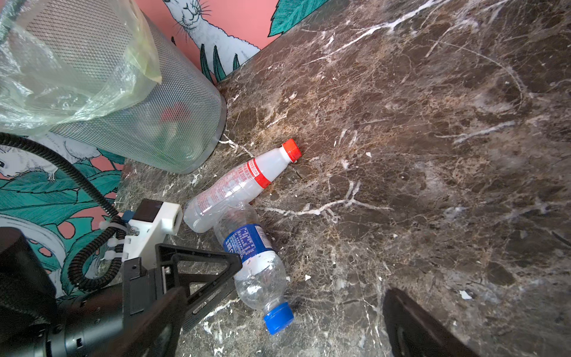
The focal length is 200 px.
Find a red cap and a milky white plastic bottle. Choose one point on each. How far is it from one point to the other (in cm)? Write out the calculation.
Red cap: pixel (292, 150), depth ~ 28.7 cm
Milky white plastic bottle: pixel (242, 184), depth ~ 29.0 cm
Offset across the image ~ 8.5 cm
Depth offset = 29.0 - 28.7 = 0.3 cm
Distance = sqrt(offset across the image**2 + depth offset**2) = sqrt(8.5**2 + 0.3**2) = 8.5 cm
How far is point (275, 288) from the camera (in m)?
0.221
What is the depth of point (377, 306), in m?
0.204
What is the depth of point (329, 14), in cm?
37.0
